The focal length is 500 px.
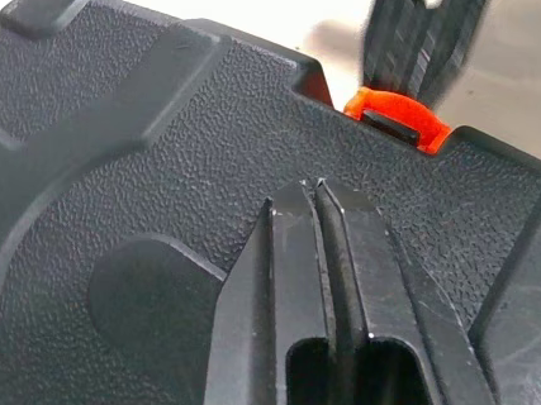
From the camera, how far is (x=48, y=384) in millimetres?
104

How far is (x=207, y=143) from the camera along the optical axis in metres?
0.123

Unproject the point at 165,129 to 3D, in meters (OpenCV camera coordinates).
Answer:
(-0.027, -0.018, 0.126)

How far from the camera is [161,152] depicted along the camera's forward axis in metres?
0.124

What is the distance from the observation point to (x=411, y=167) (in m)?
0.110

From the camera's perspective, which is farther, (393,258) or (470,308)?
(470,308)

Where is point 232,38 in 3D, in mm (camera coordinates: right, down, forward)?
(-10, -45, 135)

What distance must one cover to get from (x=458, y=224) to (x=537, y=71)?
4.17 inches

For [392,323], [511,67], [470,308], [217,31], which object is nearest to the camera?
[392,323]

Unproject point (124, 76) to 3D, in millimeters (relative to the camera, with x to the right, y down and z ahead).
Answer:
(-40, -34, 135)

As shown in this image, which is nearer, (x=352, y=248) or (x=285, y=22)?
(x=352, y=248)

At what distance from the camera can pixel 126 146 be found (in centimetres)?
12.5

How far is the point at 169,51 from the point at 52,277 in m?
0.066

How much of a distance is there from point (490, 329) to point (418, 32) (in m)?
0.083

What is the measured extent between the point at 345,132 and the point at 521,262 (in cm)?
4.7

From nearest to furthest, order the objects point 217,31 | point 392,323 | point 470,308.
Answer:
point 392,323
point 470,308
point 217,31

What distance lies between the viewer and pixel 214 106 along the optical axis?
12.7 centimetres

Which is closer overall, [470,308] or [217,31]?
[470,308]

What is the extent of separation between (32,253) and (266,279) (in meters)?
0.073

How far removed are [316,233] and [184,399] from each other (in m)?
0.046

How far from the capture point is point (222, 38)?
0.135 meters

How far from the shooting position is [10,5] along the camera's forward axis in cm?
14.8

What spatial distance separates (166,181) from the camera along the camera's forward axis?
0.393 feet
